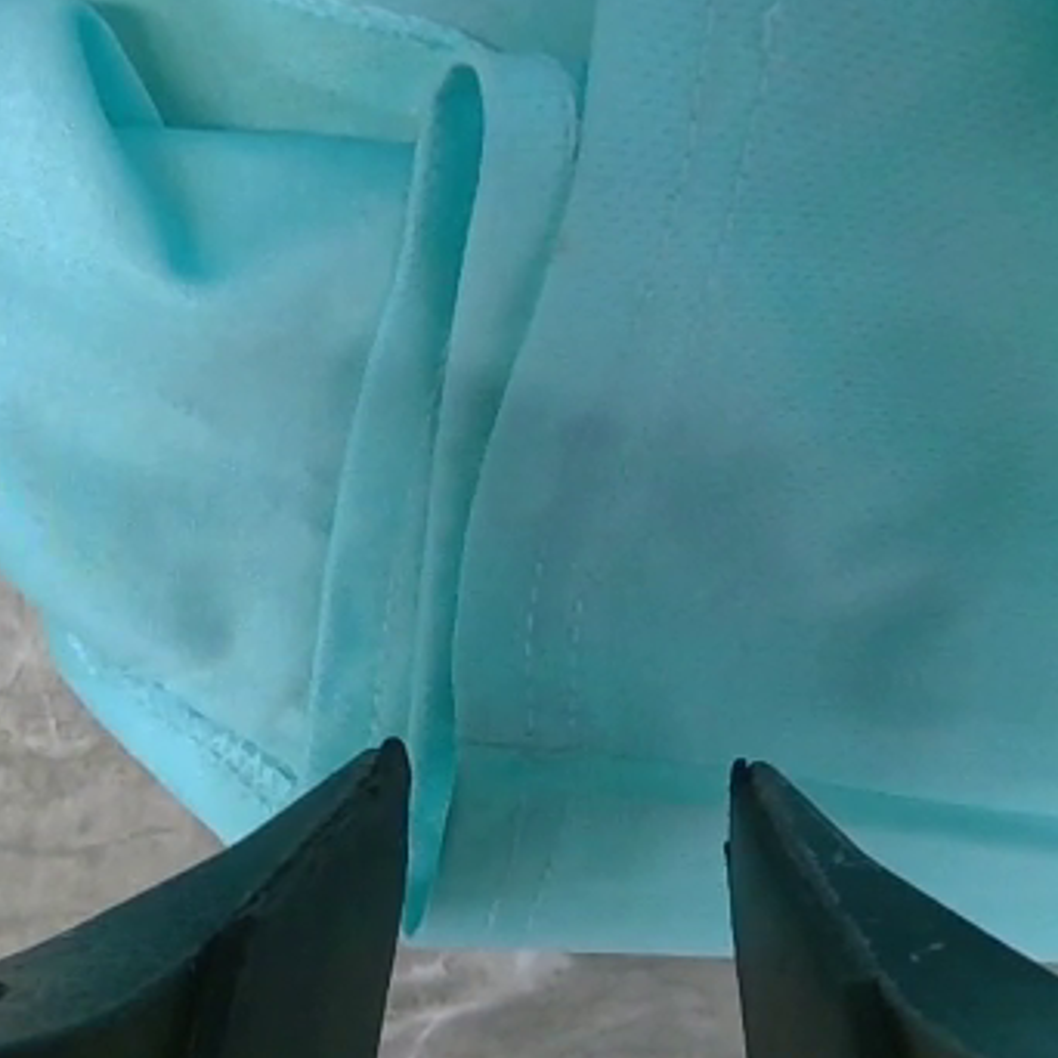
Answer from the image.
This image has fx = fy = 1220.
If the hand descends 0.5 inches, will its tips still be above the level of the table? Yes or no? yes
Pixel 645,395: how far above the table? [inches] 0.6
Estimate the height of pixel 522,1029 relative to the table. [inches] 0.0
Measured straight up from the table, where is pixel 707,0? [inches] 0.8
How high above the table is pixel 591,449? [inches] 0.6
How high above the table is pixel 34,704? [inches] 0.0
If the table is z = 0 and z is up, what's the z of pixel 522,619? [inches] 0.6
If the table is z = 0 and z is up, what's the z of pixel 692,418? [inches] 0.6
